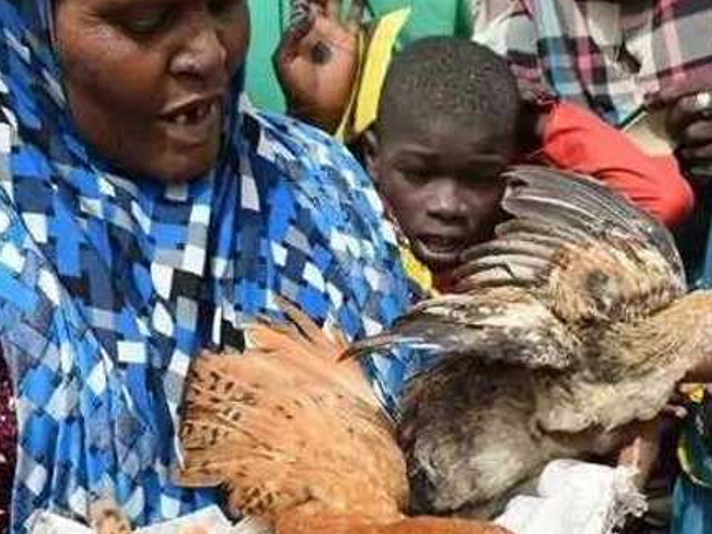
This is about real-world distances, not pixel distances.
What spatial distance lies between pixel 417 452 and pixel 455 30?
7.01 ft

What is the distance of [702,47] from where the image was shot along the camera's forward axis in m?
3.44

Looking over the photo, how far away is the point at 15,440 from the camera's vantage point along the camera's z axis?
167 cm

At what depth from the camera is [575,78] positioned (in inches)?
138

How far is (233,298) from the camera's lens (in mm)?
1905

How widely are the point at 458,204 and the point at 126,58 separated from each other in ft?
3.95

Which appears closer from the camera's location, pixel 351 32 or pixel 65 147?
pixel 65 147

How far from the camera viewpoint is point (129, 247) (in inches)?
71.3

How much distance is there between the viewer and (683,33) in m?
3.45

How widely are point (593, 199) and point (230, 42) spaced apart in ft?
1.71

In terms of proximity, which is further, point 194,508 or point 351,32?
point 351,32

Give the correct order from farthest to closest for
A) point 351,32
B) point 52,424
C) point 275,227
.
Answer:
point 351,32, point 275,227, point 52,424

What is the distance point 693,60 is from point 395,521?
2.08m

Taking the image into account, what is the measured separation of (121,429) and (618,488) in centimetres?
55

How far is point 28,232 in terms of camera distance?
175cm

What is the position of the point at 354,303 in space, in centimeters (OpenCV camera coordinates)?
(0, 5, 204)

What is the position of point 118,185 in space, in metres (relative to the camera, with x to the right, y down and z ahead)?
(-0.27, -0.09, 1.84)

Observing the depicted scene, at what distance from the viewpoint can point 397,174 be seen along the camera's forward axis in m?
2.91

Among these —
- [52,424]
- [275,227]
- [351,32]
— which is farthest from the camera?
[351,32]

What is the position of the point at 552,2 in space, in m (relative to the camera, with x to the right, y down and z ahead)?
(0.46, -0.61, 3.58)

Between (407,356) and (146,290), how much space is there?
0.38 meters

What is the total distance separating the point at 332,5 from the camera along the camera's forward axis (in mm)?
3405
